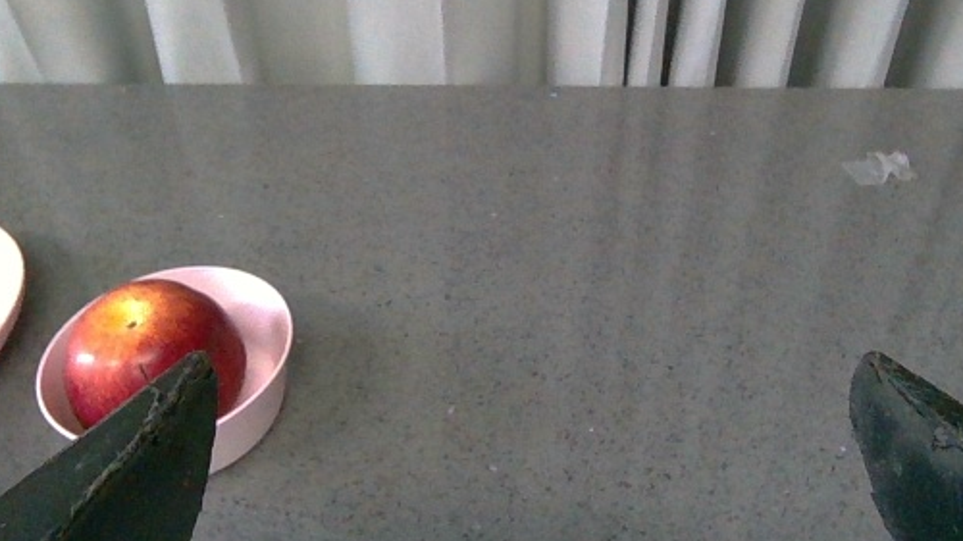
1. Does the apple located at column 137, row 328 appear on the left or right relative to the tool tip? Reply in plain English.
To grasp the apple located at column 137, row 328, the jaws have to slide left.
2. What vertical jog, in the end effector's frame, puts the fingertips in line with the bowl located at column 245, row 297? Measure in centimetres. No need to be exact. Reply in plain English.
The up/down move of the end effector in its own frame that lines it up with the bowl located at column 245, row 297 is 18 centimetres down.
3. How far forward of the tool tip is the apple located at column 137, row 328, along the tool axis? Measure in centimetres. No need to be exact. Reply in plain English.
Looking down the gripper's axis, the fingertips are behind the apple located at column 137, row 328 by 19 centimetres.
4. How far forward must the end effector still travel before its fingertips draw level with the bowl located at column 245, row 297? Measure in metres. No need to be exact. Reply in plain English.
To be level with the bowl located at column 245, row 297, the gripper must still advance 0.26 metres.
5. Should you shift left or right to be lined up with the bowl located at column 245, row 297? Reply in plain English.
To grasp the bowl located at column 245, row 297, the jaws have to slide left.
